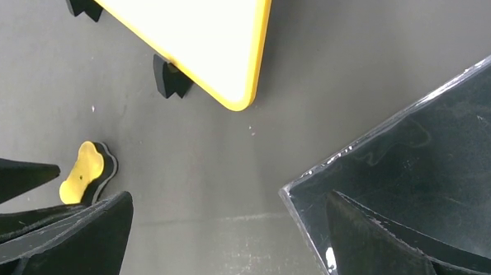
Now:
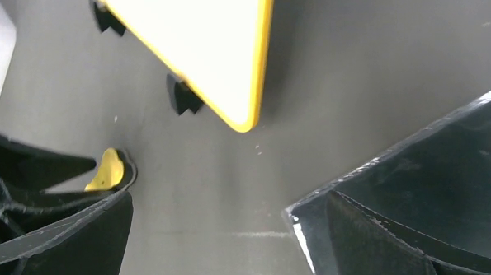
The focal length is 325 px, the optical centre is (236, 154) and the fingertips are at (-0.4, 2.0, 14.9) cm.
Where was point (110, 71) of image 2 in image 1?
[85, 58]
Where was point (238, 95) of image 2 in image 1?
[235, 71]
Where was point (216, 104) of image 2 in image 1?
[208, 83]
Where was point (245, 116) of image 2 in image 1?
[241, 94]
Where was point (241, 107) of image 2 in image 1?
[237, 85]
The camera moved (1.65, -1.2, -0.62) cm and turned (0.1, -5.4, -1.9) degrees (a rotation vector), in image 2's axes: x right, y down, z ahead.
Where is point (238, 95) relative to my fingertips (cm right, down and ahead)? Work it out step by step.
Match in image 1: (235, 71)
Lens distortion: small
Without the rotation = (235, 71) rotated by (-0.1, 5.4, 1.9) degrees = (268, 72)
Shift in x = 268 - 238 = 30 px
Pixels from centre = 268 - 236 = 32 px
Depth = (focal length × move right - pixels from centre × move ahead) / shift = (325 × 1.65 - 32 × (-0.62)) / 30 = (536.25 - (-19.84)) / 30 = 556.09 / 30 = 18.5 cm
Right of the camera = (x - centre x) × depth / focal length = (238 - 236) × 18.5 / 325 = 0.1 cm
Down from the camera = (y - centre y) × depth / focal length = (95 - 154) × 18.5 / 325 = -3.4 cm
From the fingertips = (right, down, depth) - fingertips = (0.1, -3.4, 18.5) - (-0.4, 2.0, 14.9) = (0.5, -5.4, 3.6) cm
If I closed now, would that point be between the fingertips? no
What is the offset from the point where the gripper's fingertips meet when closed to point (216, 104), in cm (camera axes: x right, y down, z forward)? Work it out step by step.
Match in image 1: (208, 83)
Lens distortion: small
Without the rotation = (208, 83) rotated by (-0.1, 5.4, 1.9) degrees = (241, 83)
Shift in x = 241 - 216 = 25 px
Pixels from centre = 241 - 236 = 5 px
Depth = (focal length × move right - pixels from centre × move ahead) / shift = (325 × 1.65 - 5 × (-0.62)) / 25 = (536.25 - (-3.1)) / 25 = 539.35 / 25 = 21.6 cm
Right of the camera = (x - centre x) × depth / focal length = (216 - 236) × 21.6 / 325 = -1.3 cm
Down from the camera = (y - centre y) × depth / focal length = (104 - 154) × 21.6 / 325 = -3.3 cm
From the fingertips = (right, down, depth) - fingertips = (-1.3, -3.3, 21.6) - (-0.4, 2.0, 14.9) = (-0.9, -5.3, 6.7) cm
If I closed now, would that point be between the fingertips? no
